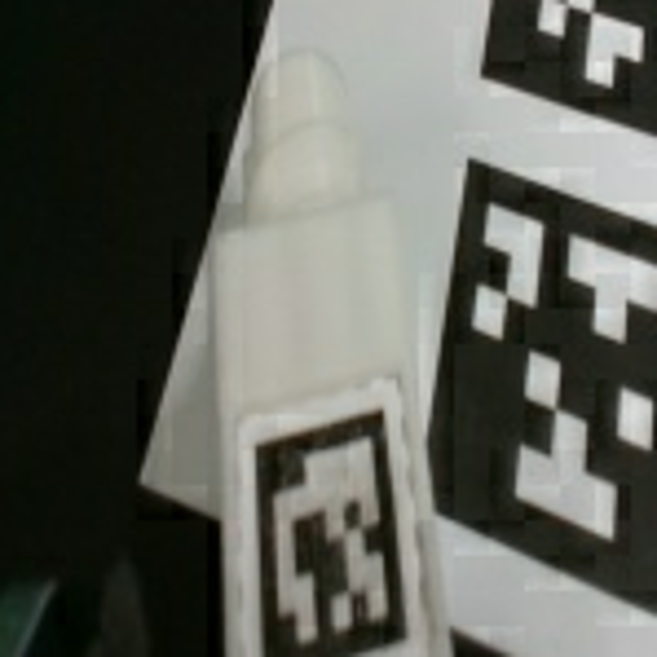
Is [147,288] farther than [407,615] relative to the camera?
Yes

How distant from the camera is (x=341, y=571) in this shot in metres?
0.10

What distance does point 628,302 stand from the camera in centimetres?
14.0

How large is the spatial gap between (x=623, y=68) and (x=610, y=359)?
4.5cm

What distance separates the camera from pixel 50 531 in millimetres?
137

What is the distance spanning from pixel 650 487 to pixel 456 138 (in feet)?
0.19

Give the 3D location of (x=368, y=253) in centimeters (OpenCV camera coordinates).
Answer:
(0.6, -0.7, 11.1)

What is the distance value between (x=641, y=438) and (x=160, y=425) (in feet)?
0.31

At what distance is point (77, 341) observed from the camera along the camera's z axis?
14.8 centimetres

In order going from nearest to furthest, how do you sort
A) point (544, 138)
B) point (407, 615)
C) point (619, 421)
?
1. point (407, 615)
2. point (619, 421)
3. point (544, 138)

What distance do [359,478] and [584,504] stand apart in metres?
0.05

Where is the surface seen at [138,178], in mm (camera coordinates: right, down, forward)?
(-42, -19, 159)

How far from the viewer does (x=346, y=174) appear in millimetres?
125

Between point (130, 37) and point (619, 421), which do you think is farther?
point (130, 37)

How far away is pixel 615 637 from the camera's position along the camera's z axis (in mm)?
121

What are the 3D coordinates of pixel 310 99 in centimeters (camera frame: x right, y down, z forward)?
(-0.3, -2.4, 13.0)

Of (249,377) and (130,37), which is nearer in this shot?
(249,377)

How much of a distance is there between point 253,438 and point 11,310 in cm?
7.3

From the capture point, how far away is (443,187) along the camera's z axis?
0.15m

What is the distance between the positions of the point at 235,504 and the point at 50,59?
0.10m

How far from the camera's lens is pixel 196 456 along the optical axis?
13.8 cm

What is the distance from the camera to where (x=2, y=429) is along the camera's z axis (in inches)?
5.65

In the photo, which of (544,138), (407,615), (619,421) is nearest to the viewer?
(407,615)
